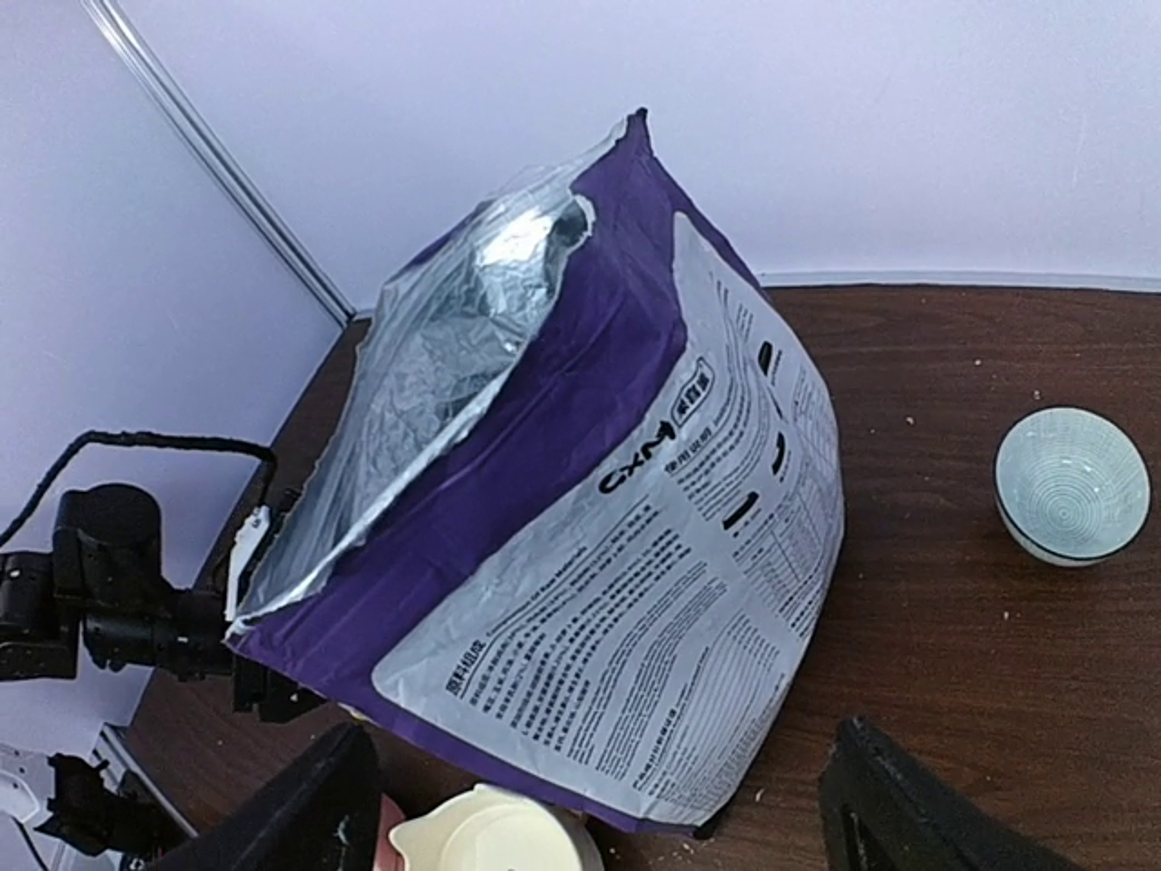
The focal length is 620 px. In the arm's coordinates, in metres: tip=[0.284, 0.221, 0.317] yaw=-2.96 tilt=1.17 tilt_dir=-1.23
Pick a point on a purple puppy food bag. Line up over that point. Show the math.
Purple puppy food bag: at (554, 552)
Where the gripper would land: (790, 833)
Offset right in the image ≈ -0.032 m
Offset up in the image ≈ 0.075 m
Image right, in the arm's axes = (cos(yaw), sin(yaw)) = (cos(-2.96), sin(-2.96)) = (-0.984, -0.181)
Image up, in the arm's axes = (-sin(yaw), cos(yaw)) = (0.181, -0.984)
Move = offset right × image right + offset up × image up = -0.032 × (-0.984, -0.181) + 0.075 × (0.181, -0.984) = (0.045, -0.068) m
New position = tip + move = (0.284, 0.221) + (0.045, -0.068) = (0.329, 0.153) m
Length of the move = √(0.045² + (-0.068)²) = 0.082 m
Lined up before moving (within 0.02 m)? 0.082 ≥ 0.02, so no
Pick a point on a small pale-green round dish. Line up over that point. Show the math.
Small pale-green round dish: at (1071, 472)
Where the gripper would land: (790, 833)
Offset right in the image ≈ 0.239 m
Offset up in the image ≈ 0.174 m
Image right, in the arm's axes = (cos(yaw), sin(yaw)) = (cos(-2.96), sin(-2.96)) = (-0.984, -0.181)
Image up, in the arm's axes = (-sin(yaw), cos(yaw)) = (0.181, -0.984)
Move = offset right × image right + offset up × image up = 0.239 × (-0.984, -0.181) + 0.174 × (0.181, -0.984) = (-0.204, -0.214) m
New position = tip + move = (0.284, 0.221) + (-0.204, -0.214) = (0.080, 0.007) m
Length of the move = √((-0.204)² + (-0.214)²) = 0.296 m
Lined up before moving (within 0.02 m)? 0.296 ≥ 0.02, so no
